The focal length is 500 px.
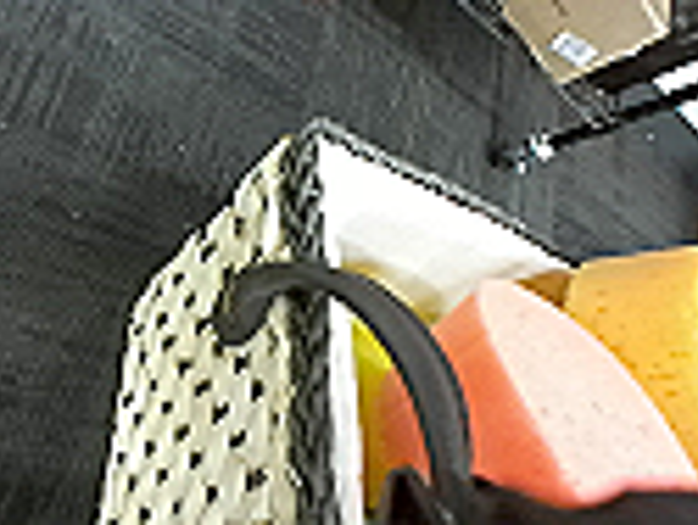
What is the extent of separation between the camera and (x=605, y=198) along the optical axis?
1.236m

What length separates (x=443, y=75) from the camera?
0.924 meters

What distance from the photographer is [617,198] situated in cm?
126.9

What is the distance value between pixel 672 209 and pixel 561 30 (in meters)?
1.065

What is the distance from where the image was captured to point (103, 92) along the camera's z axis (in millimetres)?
548

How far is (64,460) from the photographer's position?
0.467 metres

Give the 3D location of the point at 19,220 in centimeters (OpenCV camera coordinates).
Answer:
(-32.1, -4.1, 47.8)

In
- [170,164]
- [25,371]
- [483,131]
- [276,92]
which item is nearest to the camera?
[25,371]

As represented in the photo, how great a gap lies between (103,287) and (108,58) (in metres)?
0.258

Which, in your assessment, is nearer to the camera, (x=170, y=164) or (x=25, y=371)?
(x=25, y=371)

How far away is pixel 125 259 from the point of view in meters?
0.533

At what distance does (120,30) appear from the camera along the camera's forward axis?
0.569 metres

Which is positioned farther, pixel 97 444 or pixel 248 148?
pixel 248 148

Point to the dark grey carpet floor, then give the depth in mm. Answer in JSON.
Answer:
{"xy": [25, 181], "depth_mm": 487}

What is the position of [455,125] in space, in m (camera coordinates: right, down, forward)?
(0.193, -0.249, 0.924)

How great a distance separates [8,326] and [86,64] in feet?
0.956

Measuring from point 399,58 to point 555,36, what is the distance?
266mm

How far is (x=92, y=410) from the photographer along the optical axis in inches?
19.24
